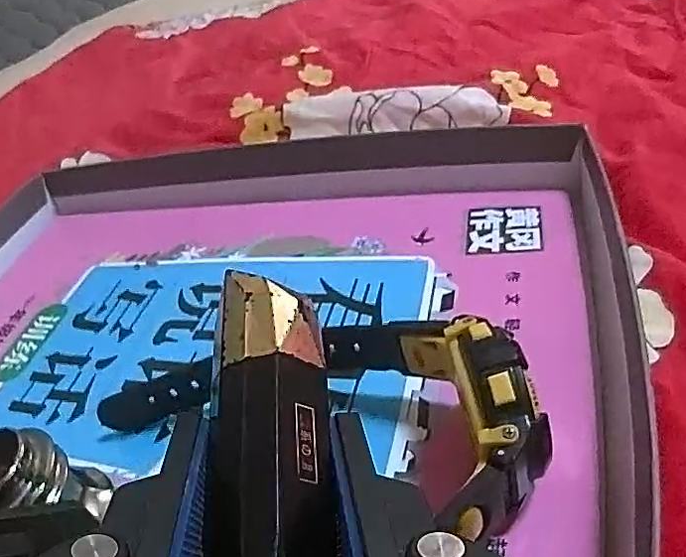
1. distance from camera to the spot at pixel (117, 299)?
About 26.0 centimetres.
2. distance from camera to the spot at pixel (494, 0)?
About 52.2 centimetres.
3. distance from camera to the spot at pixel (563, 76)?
About 37.2 centimetres.
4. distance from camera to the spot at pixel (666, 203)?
About 24.9 centimetres.
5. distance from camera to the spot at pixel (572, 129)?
About 24.8 centimetres.
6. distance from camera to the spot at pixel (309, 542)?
About 9.8 centimetres.
